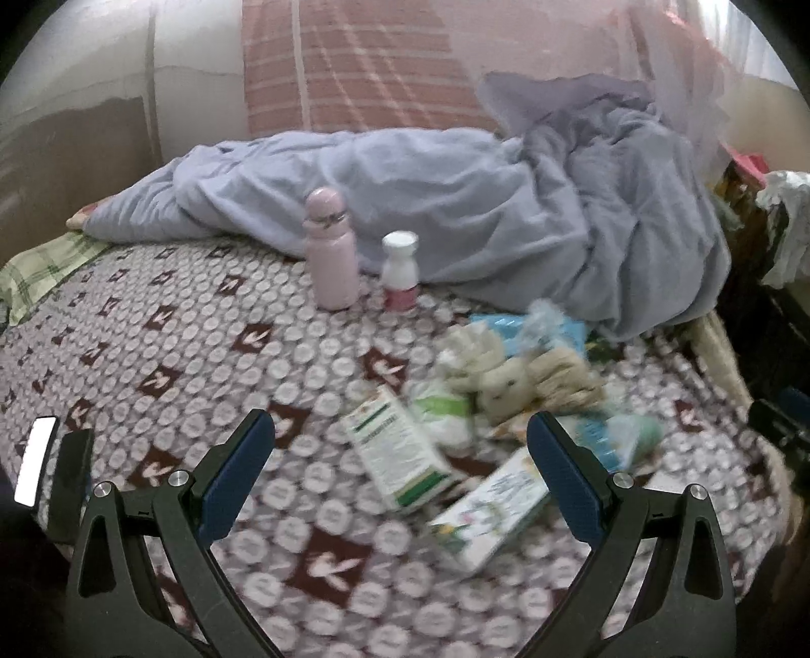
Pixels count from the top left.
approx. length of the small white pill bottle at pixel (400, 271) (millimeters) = 109
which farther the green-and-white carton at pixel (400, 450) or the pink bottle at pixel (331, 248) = pink bottle
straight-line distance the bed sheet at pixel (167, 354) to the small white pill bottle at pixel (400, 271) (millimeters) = 350
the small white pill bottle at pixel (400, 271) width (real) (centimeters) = 4.7
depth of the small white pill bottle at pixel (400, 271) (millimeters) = 393
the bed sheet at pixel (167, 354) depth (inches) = 13.8
